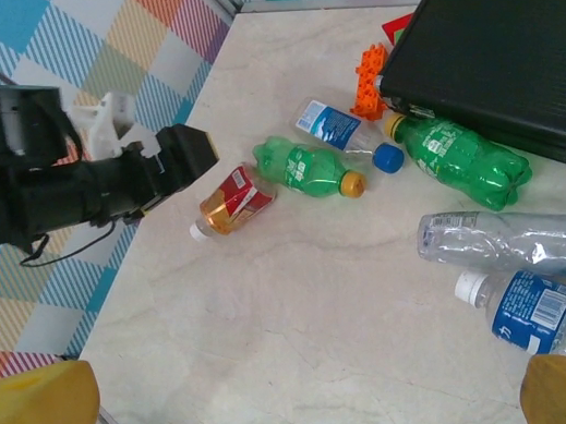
Operator: Compared to the black case at x=530, y=50, is the blue-capped bottle at x=351, y=134 down or up on screen?
Robot: down
Operator: Which is it in the photo: is the yellow cap at x=353, y=183 up or down from the black case at x=530, y=50?
Robot: down
Operator: Which horizontal direction in the frame leads the black case at x=530, y=50 to the small green bottle at x=312, y=170?
Robot: left
Operator: To move the yellow cap at x=353, y=183 onto the spot where the small green bottle at x=312, y=170 is, which way and how far in camera left/right, up/down and forward/back? Measure in centimeters. Use signs: + is right and down and forward.
Robot: [-4.6, -1.7, +2.1]
